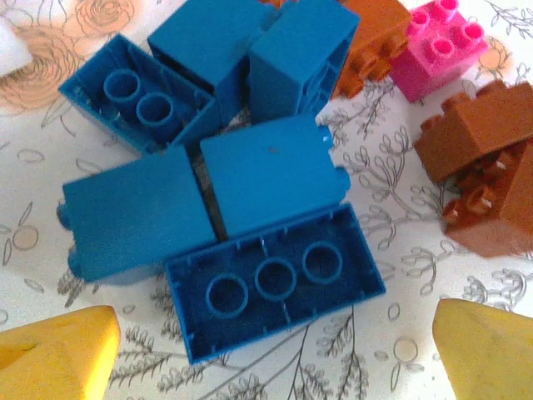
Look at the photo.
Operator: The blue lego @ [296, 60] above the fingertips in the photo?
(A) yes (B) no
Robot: A
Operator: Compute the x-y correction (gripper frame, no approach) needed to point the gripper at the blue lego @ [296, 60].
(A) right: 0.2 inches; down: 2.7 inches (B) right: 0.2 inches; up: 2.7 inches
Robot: B
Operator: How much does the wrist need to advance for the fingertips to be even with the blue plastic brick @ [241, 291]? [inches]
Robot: 0.5 inches
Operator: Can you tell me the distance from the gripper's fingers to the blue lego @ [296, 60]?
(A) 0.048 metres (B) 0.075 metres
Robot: B
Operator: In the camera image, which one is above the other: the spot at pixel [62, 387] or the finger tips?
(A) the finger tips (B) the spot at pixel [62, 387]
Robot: A
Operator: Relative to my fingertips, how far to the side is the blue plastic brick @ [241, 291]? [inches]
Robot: left: 0.4 inches
